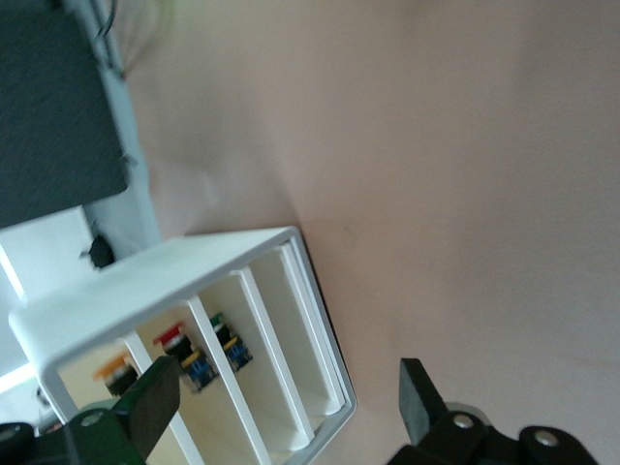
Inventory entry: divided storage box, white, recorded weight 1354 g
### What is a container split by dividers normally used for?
It is used to store small items and keep them sorted in separate sections.

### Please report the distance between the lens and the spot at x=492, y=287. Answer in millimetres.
roughly 322 mm

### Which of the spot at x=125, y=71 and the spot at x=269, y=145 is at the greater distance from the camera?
the spot at x=125, y=71

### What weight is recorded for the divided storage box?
1354 g

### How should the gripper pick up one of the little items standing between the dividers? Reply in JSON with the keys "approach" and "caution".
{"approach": "Come in through the open side and pinch the item gently with both jaws", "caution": "Avoid hitting the dividers or knocking over nearby items"}

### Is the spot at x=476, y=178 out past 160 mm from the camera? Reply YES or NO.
YES

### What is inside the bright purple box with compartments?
The box is white, not purple; it holds small capped items.

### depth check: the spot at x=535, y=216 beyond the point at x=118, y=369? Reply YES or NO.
NO

